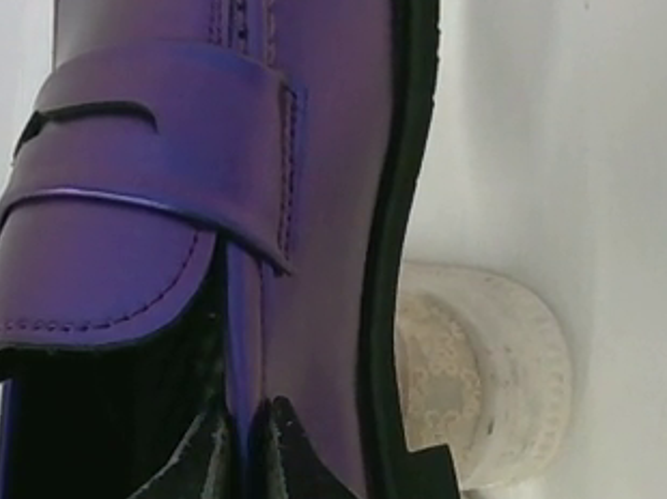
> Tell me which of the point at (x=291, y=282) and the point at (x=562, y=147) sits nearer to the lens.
the point at (x=291, y=282)
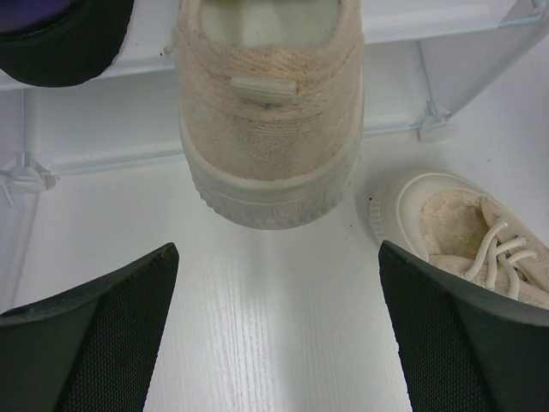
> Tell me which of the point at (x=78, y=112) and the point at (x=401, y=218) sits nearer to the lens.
the point at (x=401, y=218)
